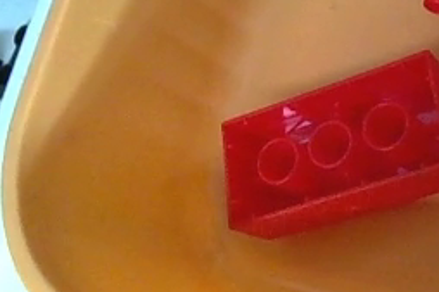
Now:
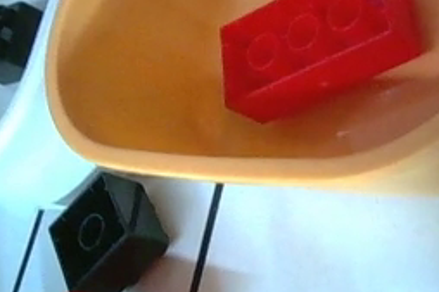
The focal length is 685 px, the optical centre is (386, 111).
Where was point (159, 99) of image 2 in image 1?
[142, 208]
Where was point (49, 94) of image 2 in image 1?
[6, 216]
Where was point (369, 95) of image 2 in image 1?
[403, 219]
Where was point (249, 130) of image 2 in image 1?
[250, 244]
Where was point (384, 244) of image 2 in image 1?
out of view
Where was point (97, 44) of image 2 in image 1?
[68, 143]
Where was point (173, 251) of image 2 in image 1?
out of view
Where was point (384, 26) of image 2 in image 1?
[436, 150]
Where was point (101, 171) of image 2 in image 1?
hidden
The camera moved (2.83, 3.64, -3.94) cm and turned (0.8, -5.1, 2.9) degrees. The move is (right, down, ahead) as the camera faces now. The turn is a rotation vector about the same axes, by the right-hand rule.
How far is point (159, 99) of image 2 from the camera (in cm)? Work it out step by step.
Match in image 1: (142, 208)
Lens distortion: small
Without the rotation = (142, 208) rotated by (-0.8, 5.1, -2.9) degrees = (214, 225)
Shift in y = 225 - 99 = 126 px
Pixels from centre = 225 - 111 = 114 px
Depth = (focal length · move down - pixels from centre · move ahead) / shift = (685 · 3.64 - 114 · (-3.94)) / 126 = (2493.4 - (-449.16)) / 126 = 2942.56 / 126 = 23.4 cm
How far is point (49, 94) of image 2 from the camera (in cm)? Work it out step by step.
Match in image 1: (6, 216)
Lens distortion: small
Without the rotation = (6, 216) rotated by (-0.8, 5.1, -2.9) degrees = (87, 238)
Shift in y = 238 - 94 = 144 px
Pixels from centre = 238 - 111 = 127 px
Depth = (focal length · move down - pixels from centre · move ahead) / shift = (685 · 3.64 - 127 · (-3.94)) / 144 = (2493.4 - (-500.38)) / 144 = 2993.78 / 144 = 20.8 cm
